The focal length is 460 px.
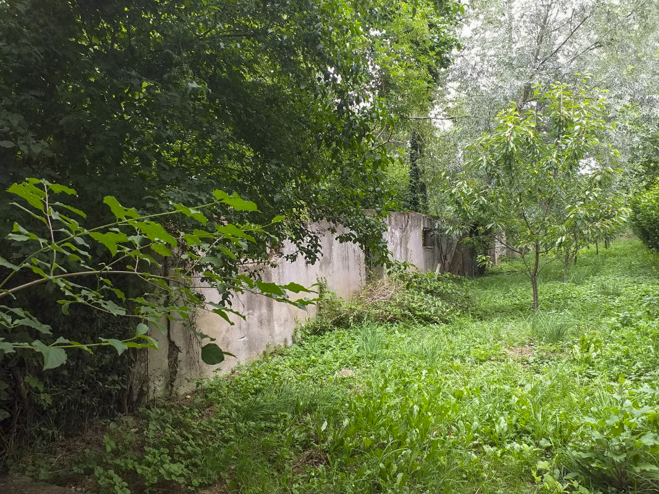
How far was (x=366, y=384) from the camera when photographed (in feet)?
15.1

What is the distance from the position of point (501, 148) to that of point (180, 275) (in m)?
6.52

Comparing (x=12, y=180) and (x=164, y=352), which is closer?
(x=12, y=180)

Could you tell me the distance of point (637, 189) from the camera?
15.1 meters

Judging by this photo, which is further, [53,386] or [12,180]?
[53,386]

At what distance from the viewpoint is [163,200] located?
2840 mm

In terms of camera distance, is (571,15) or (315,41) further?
(571,15)

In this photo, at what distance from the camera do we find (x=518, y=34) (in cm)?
1143

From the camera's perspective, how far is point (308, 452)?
133 inches

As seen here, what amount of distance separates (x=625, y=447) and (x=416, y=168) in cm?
1140

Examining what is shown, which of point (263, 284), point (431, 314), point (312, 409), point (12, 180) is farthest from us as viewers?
point (431, 314)

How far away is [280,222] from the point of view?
3564 millimetres

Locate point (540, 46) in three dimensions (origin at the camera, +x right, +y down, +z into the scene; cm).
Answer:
(510, -484, 1118)

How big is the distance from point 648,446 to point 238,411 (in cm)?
295

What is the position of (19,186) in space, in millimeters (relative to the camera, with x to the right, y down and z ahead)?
(-726, -141, 1085)

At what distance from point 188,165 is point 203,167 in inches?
4.7

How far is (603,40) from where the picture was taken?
35.4 ft

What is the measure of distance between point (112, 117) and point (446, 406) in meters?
3.28

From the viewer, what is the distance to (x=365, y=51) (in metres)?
4.52

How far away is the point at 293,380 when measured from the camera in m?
5.02

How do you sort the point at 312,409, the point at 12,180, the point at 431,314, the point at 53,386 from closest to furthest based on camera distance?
the point at 12,180
the point at 53,386
the point at 312,409
the point at 431,314

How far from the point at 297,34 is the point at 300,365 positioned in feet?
12.2

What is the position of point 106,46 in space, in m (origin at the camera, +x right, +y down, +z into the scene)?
(-1.48, -1.33, 3.06)
